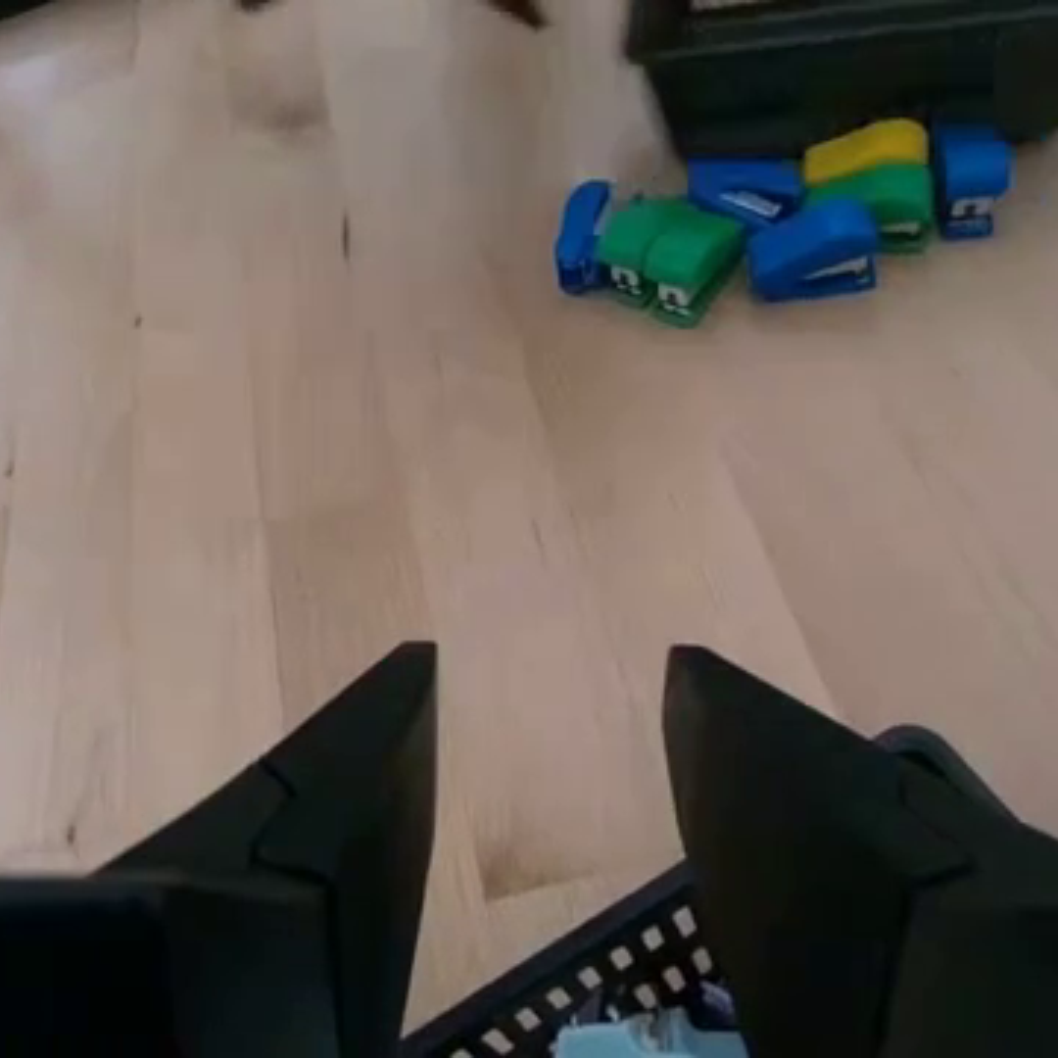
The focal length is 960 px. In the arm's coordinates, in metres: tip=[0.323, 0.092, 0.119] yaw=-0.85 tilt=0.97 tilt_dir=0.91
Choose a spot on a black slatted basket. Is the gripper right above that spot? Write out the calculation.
Black slatted basket: pixel (636, 956)
Going straight down, the gripper lands at: (670, 919)
Offset right in the picture ~ -0.003 m
Offset up in the picture ~ -0.014 m
Picture right, in the arm's axes = (cos(yaw), sin(yaw)) = (cos(-0.85), sin(-0.85)) = (0.660, -0.751)
Picture up, in the arm's axes = (-sin(yaw), cos(yaw)) = (0.751, 0.660)
Move = offset right * picture right + offset up * picture up = -0.003 * (0.660, -0.751) + (-0.014) * (0.751, 0.660) = (-0.012, -0.007) m
New position = tip + move = (0.323, 0.092) + (-0.012, -0.007) = (0.311, 0.085) m
Length of the move = sqrt((-0.012)**2 + (-0.007)**2) = 0.014 m
Lined up (within 0.02 m)? 0.014 < 0.02, so yes
